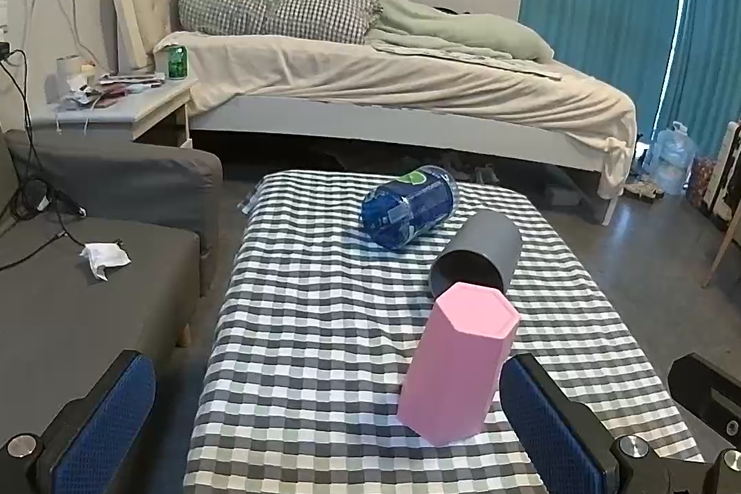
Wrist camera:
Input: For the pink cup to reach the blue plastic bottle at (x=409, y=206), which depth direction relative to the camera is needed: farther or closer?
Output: Farther.
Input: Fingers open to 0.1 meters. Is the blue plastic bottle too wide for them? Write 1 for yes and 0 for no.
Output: 0
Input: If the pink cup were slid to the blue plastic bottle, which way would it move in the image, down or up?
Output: Up.
